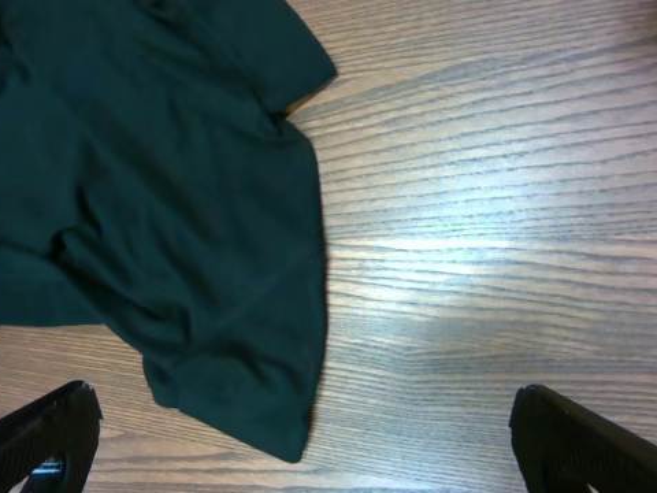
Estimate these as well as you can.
Is the fabric @ (99,196) less than 0.2 metres from where the fingers end?
Answer: no
